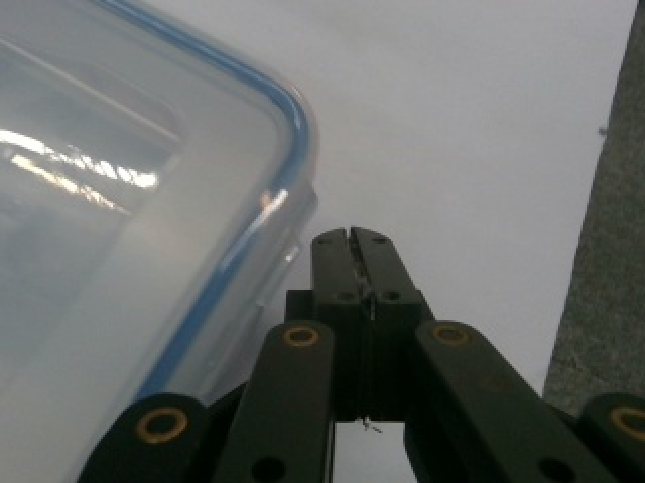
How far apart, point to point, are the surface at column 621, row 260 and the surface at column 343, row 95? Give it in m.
around 0.897 m

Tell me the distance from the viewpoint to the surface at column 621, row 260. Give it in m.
around 0.864 m

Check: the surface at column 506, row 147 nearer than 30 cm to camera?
yes

